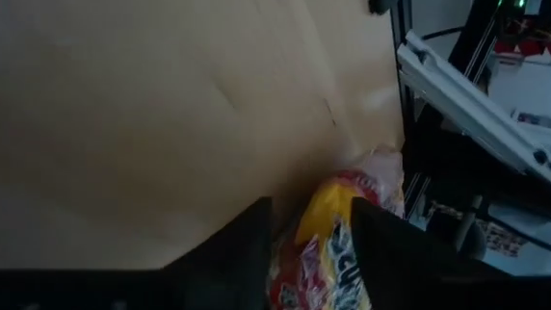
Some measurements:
Estimate the real-world distance between the red-and-yellow plastic ramen packet located at (330, 252) and the spot at pixel (109, 189). Reply in plain English. Measured point to point, the red-and-yellow plastic ramen packet located at (330, 252) and the spot at pixel (109, 189) are 7.8 cm apart.
Looking at this photo, what's the depth of the spot at pixel (404, 309)? Reply in plain English. The spot at pixel (404, 309) appears at a camera distance of 6.8 cm.
So how far away from us is the red-and-yellow plastic ramen packet located at (330, 252) in this picture? Reply in plain English. Relative to the camera, the red-and-yellow plastic ramen packet located at (330, 252) sits at a depth of 11.7 cm.
What's farther from the viewpoint: the spot at pixel (520, 96) or the spot at pixel (109, 189)? Reply in plain English. Between the spot at pixel (520, 96) and the spot at pixel (109, 189), the object deeper in the scene is the spot at pixel (520, 96).
Of the spot at pixel (247, 151) and the spot at pixel (155, 58), which one is farther from the camera? Reply in plain English. Comparing how far the spot at pixel (155, 58) and the spot at pixel (247, 151) are from the camera, the farther is the spot at pixel (247, 151).
Let me check the distance from the spot at pixel (520, 96) to the spot at pixel (155, 58). Reply in plain English. Taking depth into account, the spot at pixel (520, 96) and the spot at pixel (155, 58) are 370.6 cm apart.
what depth is the spot at pixel (227, 8) at
Reply in plain English. In this image, the depth of the spot at pixel (227, 8) is roughly 8.7 cm.
